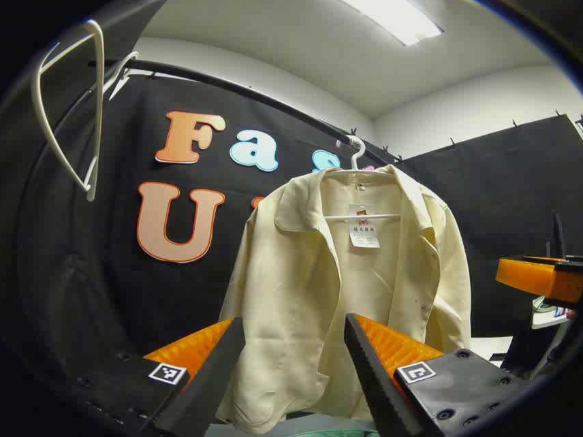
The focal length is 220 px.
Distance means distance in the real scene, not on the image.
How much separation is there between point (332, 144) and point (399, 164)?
65.5 cm

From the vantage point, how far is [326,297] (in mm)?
343

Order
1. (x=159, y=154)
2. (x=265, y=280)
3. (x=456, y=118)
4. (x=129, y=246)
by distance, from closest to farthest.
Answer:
(x=265, y=280) → (x=129, y=246) → (x=159, y=154) → (x=456, y=118)

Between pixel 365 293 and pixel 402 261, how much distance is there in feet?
0.297

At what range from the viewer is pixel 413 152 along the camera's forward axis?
79.84 inches

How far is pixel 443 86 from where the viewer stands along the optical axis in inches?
71.44

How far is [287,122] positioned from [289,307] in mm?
1104

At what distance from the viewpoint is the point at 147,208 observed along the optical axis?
0.675m

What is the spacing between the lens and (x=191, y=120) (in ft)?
2.791

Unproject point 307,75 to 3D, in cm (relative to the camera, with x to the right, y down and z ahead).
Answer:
(16.6, -176.4, 189.1)

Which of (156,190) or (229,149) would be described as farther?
(229,149)

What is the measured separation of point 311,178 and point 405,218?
186mm

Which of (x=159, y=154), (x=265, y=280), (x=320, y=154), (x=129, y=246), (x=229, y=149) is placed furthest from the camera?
(x=320, y=154)

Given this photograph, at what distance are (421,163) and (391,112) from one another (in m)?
1.542

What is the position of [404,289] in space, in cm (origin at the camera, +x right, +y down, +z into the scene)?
(19.3, 13.8, 31.8)

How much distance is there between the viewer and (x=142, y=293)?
1.942ft

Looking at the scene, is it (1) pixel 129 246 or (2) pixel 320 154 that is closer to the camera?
(1) pixel 129 246

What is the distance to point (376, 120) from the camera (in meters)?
2.504

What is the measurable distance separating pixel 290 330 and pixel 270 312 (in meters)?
0.052

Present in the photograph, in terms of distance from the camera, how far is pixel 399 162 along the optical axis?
1.492 metres

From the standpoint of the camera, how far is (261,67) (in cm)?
162.0

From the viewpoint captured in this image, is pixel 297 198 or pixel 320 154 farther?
pixel 320 154

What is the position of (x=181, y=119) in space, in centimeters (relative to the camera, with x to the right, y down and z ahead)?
(-51.6, -52.5, 82.7)
